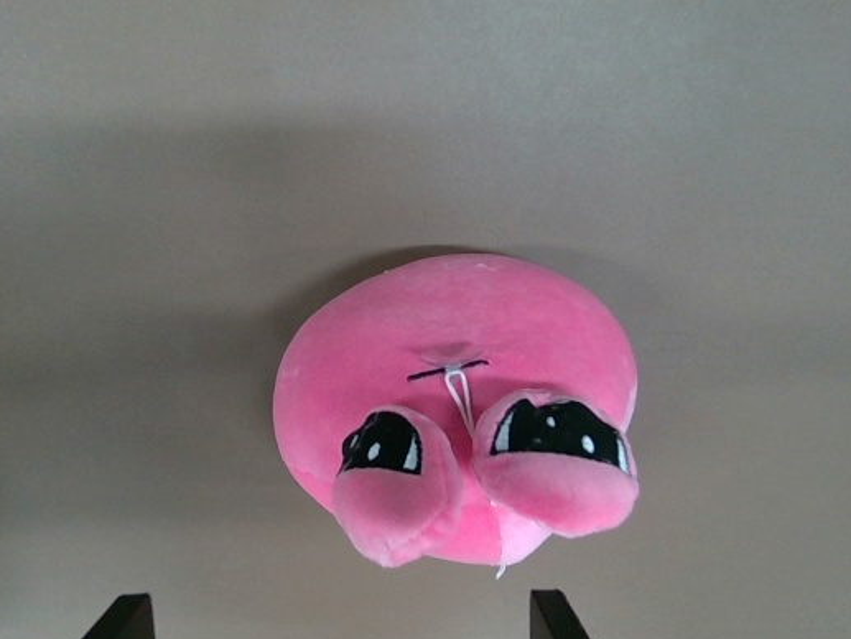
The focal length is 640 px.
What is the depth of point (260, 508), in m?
0.446
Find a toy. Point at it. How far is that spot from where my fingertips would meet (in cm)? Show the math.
Where the fingertips would meet: at (343, 603), depth ≈ 16.4 cm
Toy: at (453, 402), depth ≈ 25.8 cm
Forward = object depth − fingertip depth = 25.8 − 16.4 = 9.4 cm
Right of the fingertips ≈ 3.8 cm
Down from the fingertips ≈ -4.7 cm
Distance = √(forward² + right² + down²) = √(9.4² + 3.8² + (-4.7)²) = 11.2 cm
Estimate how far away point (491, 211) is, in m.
0.361
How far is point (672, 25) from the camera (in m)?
0.322
